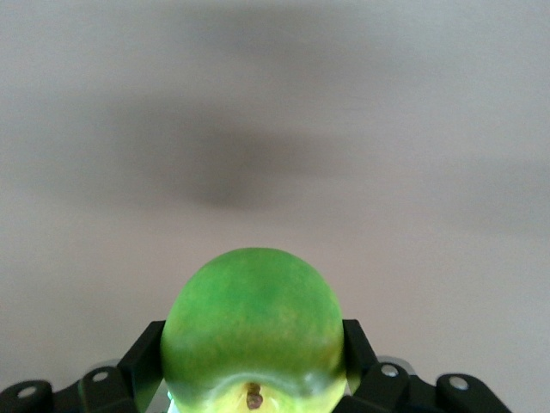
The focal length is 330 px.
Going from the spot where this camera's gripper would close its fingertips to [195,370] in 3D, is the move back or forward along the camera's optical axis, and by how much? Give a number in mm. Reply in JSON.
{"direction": "back", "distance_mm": 47}

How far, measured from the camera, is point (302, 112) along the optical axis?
12.42 inches

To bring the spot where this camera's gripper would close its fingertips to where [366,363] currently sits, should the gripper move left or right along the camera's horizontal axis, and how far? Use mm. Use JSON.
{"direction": "right", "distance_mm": 42}

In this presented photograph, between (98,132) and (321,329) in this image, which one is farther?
(98,132)

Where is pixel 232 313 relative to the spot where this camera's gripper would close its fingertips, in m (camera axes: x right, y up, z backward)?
(-0.005, 0.022, 0.046)

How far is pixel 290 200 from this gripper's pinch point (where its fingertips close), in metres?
0.22

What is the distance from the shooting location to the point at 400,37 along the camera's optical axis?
26.9cm

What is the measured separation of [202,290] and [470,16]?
28.4 cm

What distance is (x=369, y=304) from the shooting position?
44.0 cm

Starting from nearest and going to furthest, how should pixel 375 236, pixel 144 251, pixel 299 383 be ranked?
1. pixel 299 383
2. pixel 375 236
3. pixel 144 251

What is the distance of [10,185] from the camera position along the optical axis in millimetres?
416

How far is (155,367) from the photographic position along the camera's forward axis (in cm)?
13.2

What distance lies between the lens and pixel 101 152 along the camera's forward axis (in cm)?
37.1

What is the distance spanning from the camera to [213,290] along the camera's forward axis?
0.413 feet

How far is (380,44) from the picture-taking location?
0.901 ft

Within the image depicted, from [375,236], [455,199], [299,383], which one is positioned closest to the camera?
[299,383]

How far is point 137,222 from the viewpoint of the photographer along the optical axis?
1.377 feet

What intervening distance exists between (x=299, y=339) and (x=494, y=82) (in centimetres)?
28.2

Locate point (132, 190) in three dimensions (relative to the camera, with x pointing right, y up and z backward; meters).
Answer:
(-0.171, 0.020, -0.394)

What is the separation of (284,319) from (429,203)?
28.2cm

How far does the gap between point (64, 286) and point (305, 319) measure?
1.738ft

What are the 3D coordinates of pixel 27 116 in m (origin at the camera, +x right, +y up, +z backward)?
(-0.272, 0.099, -0.359)

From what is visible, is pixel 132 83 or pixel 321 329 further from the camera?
pixel 132 83

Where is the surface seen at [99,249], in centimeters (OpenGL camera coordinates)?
(-24.6, -5.8, -45.8)

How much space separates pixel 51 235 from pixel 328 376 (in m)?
0.47

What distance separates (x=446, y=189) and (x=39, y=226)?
51.2 cm

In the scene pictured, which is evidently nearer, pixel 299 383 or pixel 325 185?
pixel 299 383
